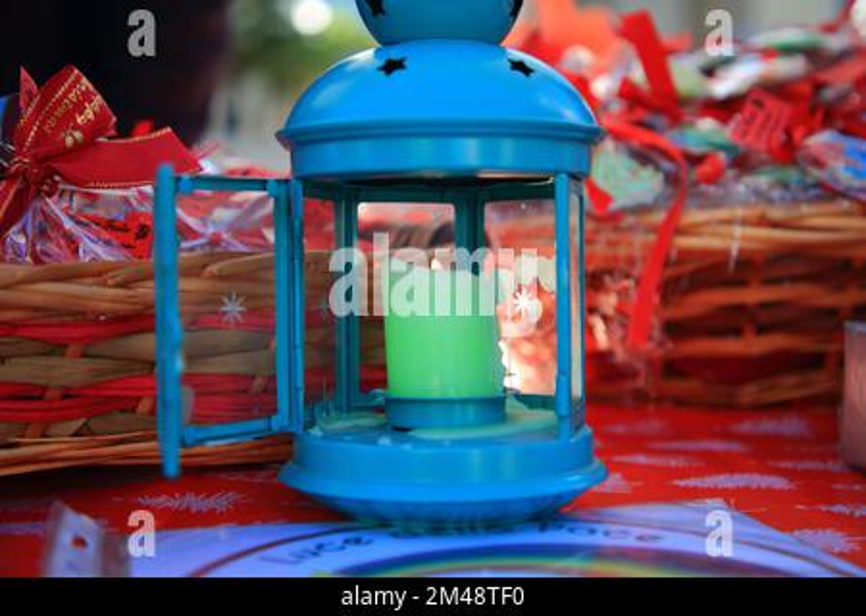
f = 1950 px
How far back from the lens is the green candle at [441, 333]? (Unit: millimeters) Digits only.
778
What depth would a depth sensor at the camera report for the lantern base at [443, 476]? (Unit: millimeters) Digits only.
735
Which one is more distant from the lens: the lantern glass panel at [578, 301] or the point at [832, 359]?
point at [832, 359]
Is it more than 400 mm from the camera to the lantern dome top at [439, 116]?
yes
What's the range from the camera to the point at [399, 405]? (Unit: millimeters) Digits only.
786
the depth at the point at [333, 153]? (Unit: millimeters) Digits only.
742
